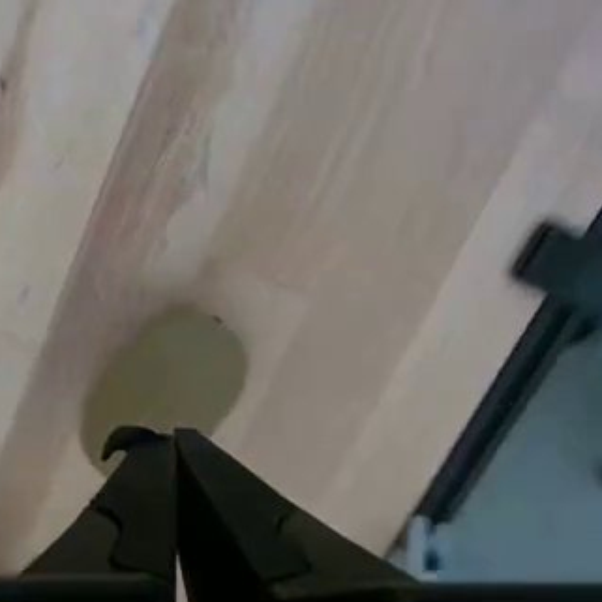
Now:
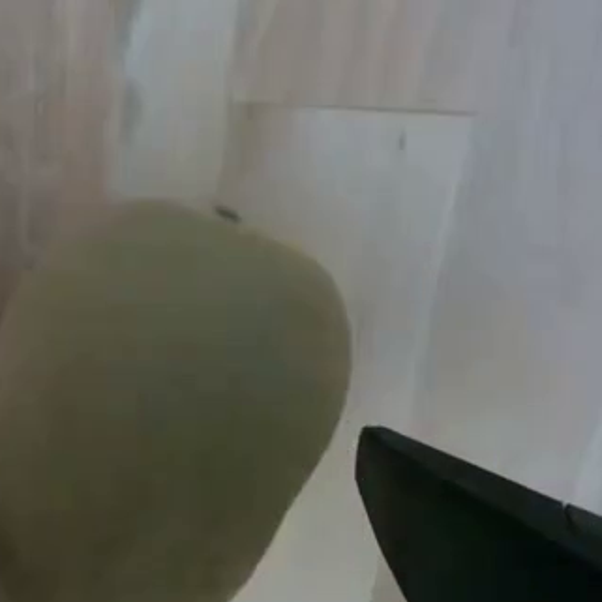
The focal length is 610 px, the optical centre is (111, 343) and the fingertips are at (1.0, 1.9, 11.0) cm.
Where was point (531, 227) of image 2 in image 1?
[327, 358]
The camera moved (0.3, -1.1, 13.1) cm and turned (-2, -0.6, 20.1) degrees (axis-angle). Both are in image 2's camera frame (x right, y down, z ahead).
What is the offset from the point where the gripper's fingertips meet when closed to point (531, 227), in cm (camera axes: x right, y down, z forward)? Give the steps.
Same point in image 1: (327, 358)
Lens distortion: small
Without the rotation = (327, 358) rotated by (2, 0.6, -20.1) degrees = (323, 260)
Disparity in x = 323 - 531 = -208 px
Pixels from centre = 323 - 111 = 212 px
Depth = (focal length · move right - pixels from centre · move ahead) / disparity = (610 · 0.3 - 212 · 13.1) / (-208) = (183 - 2777.2) / (-208) = -2594.2 / (-208) = 12.5 cm
Right of the camera = (x - centre x) · depth / focal length = (531 - 111) · 12.5 / 610 = 8.6 cm
Down from the camera = (y - centre y) · depth / focal length = (227 - 343) · 12.5 / 610 = -2.4 cm
Offset = (right, down, depth) - fingertips = (8.6, -2.4, 12.5) - (1.0, 1.9, 11.0) = (7.6, -4.3, 1.5) cm
Between the fingers? no
